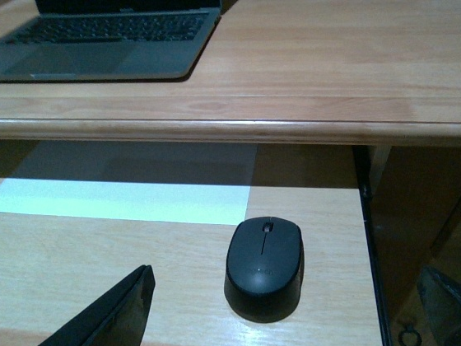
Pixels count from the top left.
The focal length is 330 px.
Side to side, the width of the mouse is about 6.0 centimeters.
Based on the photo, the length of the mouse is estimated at 9.0 centimeters.
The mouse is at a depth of 25.5 centimeters.
